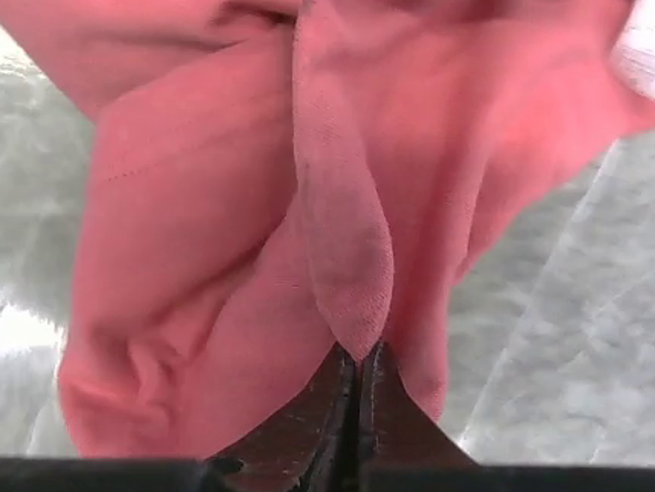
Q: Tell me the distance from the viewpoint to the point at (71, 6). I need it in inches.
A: 6.0 inches.
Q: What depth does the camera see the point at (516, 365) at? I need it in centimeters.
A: 24.7 centimeters.
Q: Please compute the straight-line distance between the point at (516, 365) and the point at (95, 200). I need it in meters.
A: 0.174 meters.
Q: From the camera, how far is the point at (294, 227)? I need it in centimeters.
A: 16.0 centimeters.
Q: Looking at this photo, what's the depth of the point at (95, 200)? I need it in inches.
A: 6.6 inches.
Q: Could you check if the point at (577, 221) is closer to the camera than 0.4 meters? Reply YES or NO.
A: YES.
